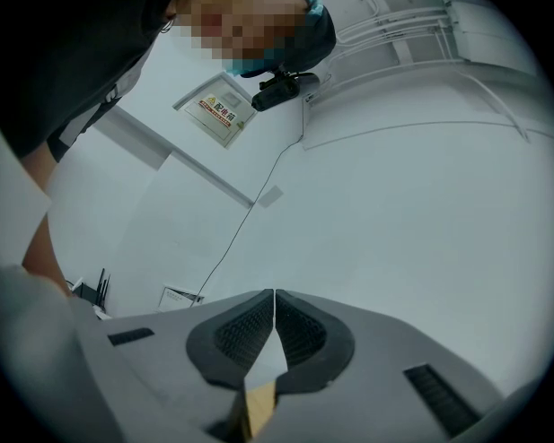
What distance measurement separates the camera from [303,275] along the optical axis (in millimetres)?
612

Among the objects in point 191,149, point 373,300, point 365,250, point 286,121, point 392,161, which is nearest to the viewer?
point 373,300

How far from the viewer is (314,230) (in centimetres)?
70.2

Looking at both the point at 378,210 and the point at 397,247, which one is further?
the point at 378,210

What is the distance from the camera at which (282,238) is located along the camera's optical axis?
83.1cm

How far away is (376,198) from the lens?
1.794 feet

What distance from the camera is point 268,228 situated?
3.155 ft

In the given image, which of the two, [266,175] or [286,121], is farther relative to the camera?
[286,121]

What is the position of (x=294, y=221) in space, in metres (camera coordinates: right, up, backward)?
(0.106, 0.003, -0.836)

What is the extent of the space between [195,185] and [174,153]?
9.47 inches

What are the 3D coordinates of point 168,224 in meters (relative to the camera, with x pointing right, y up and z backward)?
(-0.661, -0.020, -0.694)

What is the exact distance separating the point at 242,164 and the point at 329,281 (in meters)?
0.917

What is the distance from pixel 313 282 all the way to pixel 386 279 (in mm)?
294

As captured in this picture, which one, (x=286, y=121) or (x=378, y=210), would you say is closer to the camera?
(x=378, y=210)

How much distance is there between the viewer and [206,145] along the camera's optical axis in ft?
2.474

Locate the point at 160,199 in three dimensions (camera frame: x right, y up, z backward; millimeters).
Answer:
(-690, 130, -648)

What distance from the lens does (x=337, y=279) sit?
1.654ft

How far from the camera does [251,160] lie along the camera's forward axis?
98.0 centimetres

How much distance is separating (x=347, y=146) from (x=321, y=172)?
0.891ft

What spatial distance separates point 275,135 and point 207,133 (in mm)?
593

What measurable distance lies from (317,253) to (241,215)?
64.6 cm

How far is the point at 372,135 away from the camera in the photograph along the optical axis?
2.315 ft

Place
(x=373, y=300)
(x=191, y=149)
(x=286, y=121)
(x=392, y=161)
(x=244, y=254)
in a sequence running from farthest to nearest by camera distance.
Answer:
(x=286, y=121) → (x=244, y=254) → (x=191, y=149) → (x=392, y=161) → (x=373, y=300)
